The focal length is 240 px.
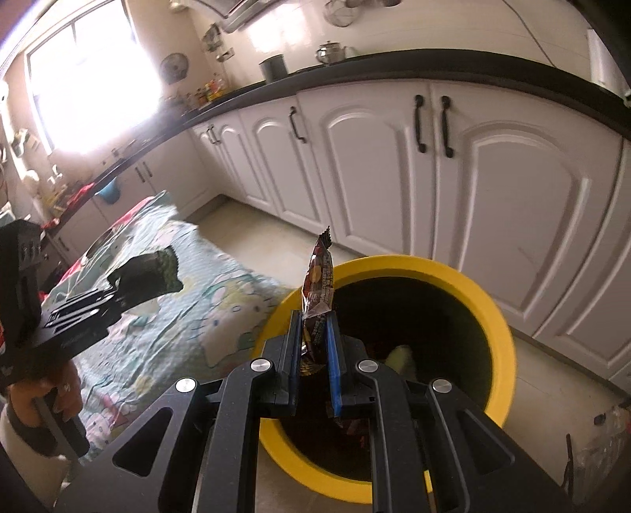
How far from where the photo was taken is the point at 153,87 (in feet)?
4.416

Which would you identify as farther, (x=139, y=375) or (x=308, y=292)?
(x=139, y=375)

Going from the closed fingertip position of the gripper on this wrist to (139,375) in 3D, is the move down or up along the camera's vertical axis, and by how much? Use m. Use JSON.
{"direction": "down", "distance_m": 0.091}

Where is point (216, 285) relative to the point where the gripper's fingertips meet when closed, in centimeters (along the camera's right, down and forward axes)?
(-11.5, -0.6, 13.7)

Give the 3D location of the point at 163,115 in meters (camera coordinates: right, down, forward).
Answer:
(-1.290, -1.234, 1.501)

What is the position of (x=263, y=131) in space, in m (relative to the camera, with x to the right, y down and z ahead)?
(-0.188, -0.481, 0.810)

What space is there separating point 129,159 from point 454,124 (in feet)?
5.697

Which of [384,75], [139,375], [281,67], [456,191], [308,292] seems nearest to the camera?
[308,292]

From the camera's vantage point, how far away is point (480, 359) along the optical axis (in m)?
0.201

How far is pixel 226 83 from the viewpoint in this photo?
1441 millimetres

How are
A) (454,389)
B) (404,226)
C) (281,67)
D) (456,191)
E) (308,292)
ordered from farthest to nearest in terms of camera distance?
(281,67) > (404,226) > (456,191) > (308,292) > (454,389)

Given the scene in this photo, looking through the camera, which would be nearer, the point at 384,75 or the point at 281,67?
the point at 384,75

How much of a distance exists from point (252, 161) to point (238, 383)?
110.9 centimetres

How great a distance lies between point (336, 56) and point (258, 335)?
43.83 inches

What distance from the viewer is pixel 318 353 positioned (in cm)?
11.5

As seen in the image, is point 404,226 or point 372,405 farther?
point 404,226

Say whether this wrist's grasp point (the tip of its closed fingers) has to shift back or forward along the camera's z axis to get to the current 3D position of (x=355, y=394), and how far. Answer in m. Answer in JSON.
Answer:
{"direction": "back", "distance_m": 0.058}

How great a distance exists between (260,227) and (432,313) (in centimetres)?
122.3

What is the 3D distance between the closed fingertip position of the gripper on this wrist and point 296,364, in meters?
0.048

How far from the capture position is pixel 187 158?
4.717ft

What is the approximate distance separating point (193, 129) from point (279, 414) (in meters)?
1.733

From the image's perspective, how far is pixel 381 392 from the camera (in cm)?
6.5

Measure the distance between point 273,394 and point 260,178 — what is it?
113.5 cm

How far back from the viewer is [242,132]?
92.1 cm

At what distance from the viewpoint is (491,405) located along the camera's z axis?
0.465 feet

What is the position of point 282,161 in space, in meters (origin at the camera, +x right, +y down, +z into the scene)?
(-0.118, -0.369, 0.865)

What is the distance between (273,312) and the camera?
0.899 feet
